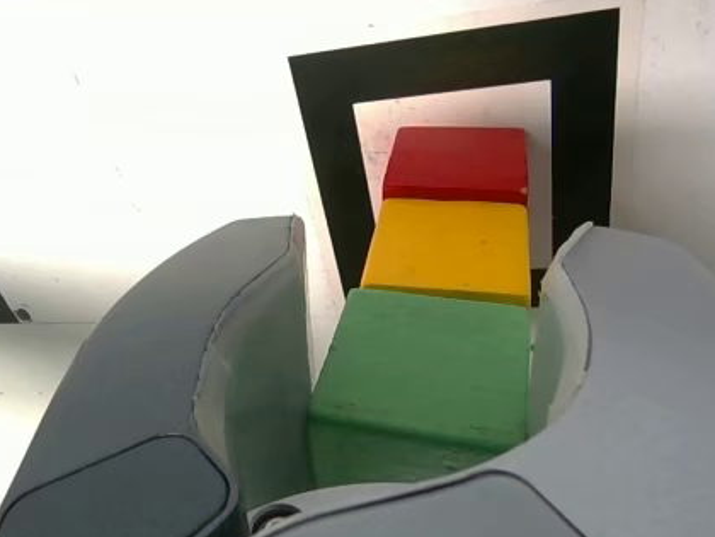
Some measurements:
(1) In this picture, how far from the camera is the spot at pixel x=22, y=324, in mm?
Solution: Roughly 315 millimetres.
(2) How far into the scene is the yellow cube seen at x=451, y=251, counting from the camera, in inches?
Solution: Roughly 6.6 inches.
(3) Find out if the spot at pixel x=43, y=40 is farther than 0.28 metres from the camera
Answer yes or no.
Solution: No.
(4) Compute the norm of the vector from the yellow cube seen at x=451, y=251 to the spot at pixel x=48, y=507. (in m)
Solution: Roughly 0.119 metres.
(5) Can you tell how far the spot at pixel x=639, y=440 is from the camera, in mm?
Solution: Roughly 67 millimetres.
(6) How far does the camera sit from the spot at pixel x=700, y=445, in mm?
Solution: Roughly 66 millimetres.
